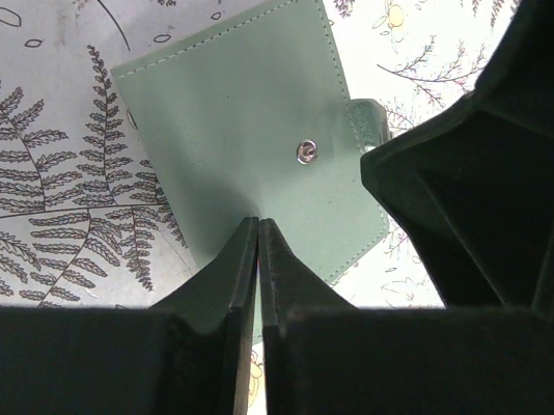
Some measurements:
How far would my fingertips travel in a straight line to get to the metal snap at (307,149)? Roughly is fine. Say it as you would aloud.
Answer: Three centimetres
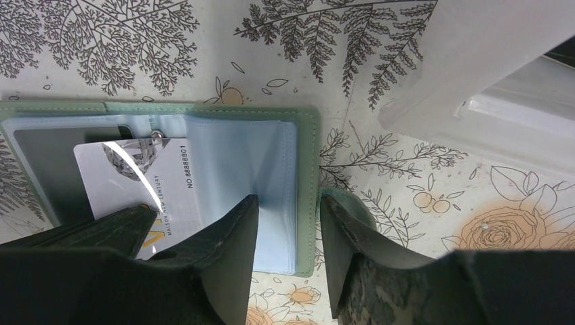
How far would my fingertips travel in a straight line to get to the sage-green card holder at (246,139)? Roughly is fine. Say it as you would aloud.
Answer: Four centimetres
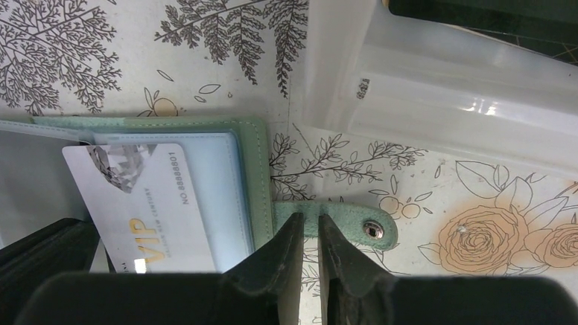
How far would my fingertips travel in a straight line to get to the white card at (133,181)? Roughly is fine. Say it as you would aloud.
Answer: Eight centimetres
